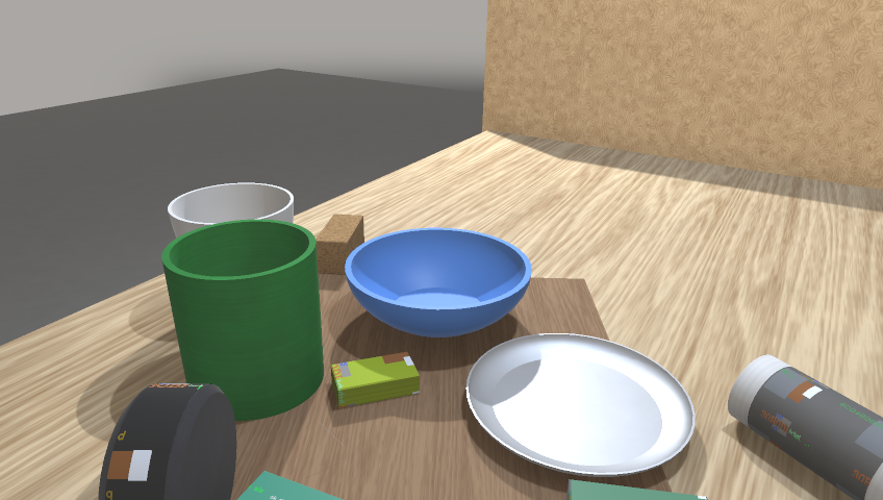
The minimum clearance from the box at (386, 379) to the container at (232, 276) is 0.7cm.
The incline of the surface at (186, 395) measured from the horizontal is 9°.
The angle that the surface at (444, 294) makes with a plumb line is 90°.
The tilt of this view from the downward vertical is 66°.
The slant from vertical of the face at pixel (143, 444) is 58°.
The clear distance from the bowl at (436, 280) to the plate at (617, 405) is 1.7cm.
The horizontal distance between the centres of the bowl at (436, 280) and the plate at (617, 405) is 15.2cm.
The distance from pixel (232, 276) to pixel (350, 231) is 24.5cm.
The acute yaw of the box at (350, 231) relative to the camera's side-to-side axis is 84°.
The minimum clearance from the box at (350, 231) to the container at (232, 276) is 12.0cm.
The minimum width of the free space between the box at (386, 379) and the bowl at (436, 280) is 1.7cm.
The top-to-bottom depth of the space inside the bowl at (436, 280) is 4.3cm.
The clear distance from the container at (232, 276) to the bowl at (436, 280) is 3.4cm.
